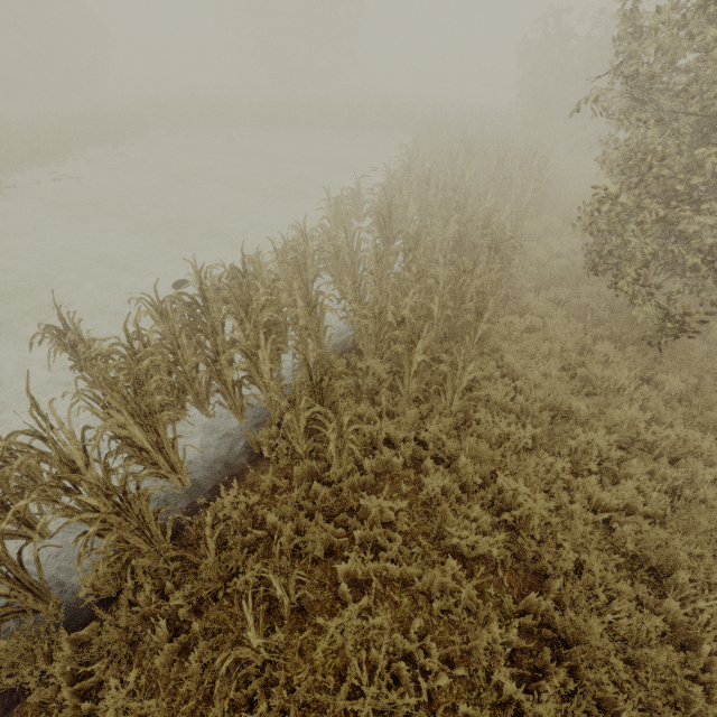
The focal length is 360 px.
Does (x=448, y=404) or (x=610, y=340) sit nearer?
(x=448, y=404)

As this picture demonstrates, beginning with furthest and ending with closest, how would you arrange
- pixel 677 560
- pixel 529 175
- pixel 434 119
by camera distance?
pixel 434 119, pixel 529 175, pixel 677 560

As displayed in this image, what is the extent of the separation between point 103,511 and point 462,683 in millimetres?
3624

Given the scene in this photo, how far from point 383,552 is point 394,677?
3.42ft

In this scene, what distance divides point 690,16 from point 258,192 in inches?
602

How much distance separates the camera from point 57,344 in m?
5.40

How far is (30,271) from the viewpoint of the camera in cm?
1070

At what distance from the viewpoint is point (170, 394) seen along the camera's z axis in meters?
5.34

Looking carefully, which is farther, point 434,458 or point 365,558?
point 434,458

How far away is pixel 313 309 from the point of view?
6.09 metres

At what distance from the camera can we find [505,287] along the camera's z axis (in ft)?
26.9

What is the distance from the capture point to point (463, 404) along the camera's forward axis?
5559 millimetres

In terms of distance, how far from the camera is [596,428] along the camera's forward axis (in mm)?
4898

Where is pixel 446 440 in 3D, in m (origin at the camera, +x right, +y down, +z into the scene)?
(1.21, 1.13, 4.91)

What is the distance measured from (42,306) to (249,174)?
42.0ft

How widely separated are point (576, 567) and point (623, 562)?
0.75m

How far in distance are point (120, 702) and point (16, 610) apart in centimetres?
152

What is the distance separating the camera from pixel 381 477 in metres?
4.99

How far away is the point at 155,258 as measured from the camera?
1152 cm

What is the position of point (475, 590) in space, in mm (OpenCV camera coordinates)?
(1225, 2433, 3752)

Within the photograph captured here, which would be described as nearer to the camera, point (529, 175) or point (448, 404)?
point (448, 404)

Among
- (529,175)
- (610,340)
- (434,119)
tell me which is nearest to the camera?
(610,340)

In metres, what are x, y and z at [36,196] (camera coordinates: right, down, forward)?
(-14.16, -7.12, 15.76)
